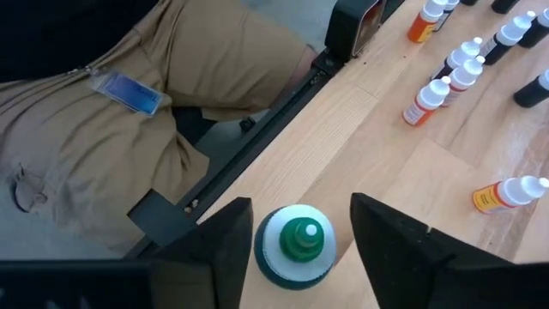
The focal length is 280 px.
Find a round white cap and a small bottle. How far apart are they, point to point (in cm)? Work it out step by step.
Round white cap: at (467, 51), depth: about 21.2 cm
Small bottle: at (433, 93), depth: about 20.0 cm
Difference across the image: about 4.8 cm
Depth difference = 21.2 - 20.0 = 1.2 cm
Distance = sqrt(difference across the image^2 + depth difference^2) = sqrt(4.8^2 + 1.2^2) = 4.9 cm
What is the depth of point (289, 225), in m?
0.099
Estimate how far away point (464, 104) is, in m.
0.243
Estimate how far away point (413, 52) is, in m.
0.264
